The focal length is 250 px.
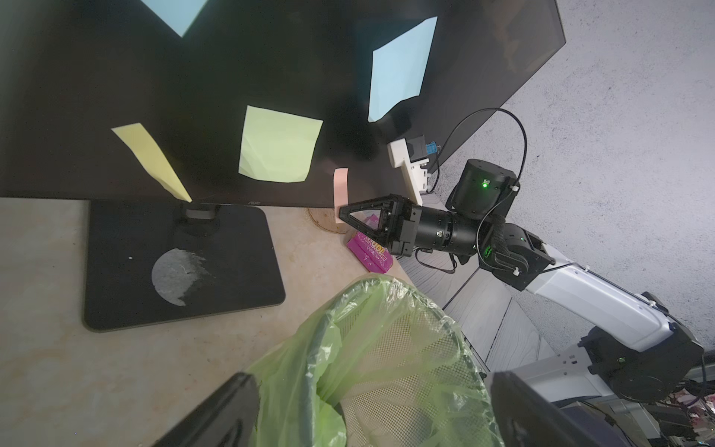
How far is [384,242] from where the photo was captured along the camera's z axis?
33.7 cm

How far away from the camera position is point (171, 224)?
1.301 ft

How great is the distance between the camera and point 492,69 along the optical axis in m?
0.311

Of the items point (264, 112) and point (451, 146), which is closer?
point (264, 112)

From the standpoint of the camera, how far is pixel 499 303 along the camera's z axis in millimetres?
760

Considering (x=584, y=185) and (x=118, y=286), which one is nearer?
(x=118, y=286)

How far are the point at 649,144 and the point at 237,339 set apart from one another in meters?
0.877

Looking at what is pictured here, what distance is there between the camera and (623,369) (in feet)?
1.166

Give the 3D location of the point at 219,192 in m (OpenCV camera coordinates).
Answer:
(-0.163, -0.043, 0.283)

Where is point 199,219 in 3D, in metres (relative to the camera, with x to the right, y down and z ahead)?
(-0.270, -0.020, 0.410)

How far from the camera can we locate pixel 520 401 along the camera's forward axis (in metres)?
0.075

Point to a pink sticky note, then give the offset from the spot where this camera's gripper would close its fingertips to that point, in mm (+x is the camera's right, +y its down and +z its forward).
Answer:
(340, 189), offset (-33, -108, 266)

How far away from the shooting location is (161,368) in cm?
31.5

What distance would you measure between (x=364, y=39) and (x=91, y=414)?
442 millimetres

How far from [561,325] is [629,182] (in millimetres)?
367

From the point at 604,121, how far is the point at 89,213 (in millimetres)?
955

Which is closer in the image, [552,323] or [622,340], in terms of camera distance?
[622,340]

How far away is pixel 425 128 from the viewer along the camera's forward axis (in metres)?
0.352
